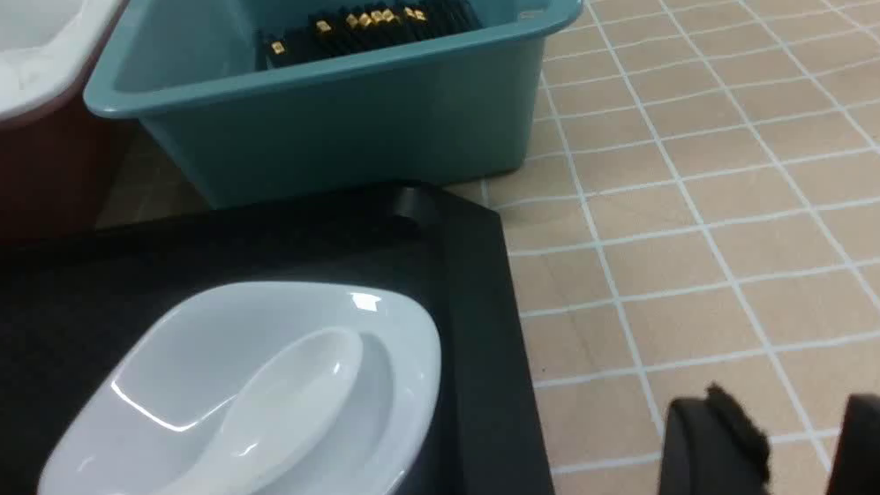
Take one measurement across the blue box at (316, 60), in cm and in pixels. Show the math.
True size ≈ 21.1 cm
Endpoints: (101, 60), (541, 60)
Apparent size = 541 - 101 = 440 px
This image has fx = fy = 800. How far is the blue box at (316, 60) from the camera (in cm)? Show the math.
Depth = focal length × true size / apparent size = 800 × 21.1 / 440 = 38.4 cm
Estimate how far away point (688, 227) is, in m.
0.373
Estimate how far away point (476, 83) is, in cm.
37.2
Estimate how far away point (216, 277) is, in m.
0.385
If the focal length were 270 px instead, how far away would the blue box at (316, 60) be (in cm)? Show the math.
Depth = focal length × true size / apparent size = 270 × 21.1 / 440 = 12.9 cm
